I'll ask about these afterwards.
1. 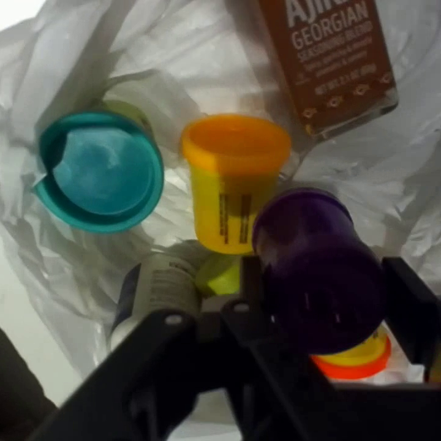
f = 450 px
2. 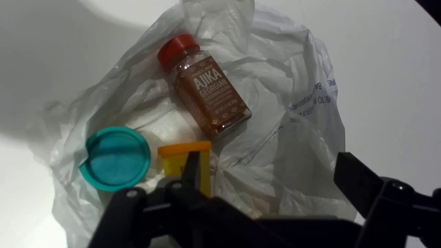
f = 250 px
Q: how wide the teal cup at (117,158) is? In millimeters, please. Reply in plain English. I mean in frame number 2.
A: 46mm
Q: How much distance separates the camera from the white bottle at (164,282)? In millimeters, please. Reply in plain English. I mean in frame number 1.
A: Its depth is about 224mm.
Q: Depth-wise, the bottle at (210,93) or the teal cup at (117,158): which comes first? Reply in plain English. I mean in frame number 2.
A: The closer one is the teal cup.
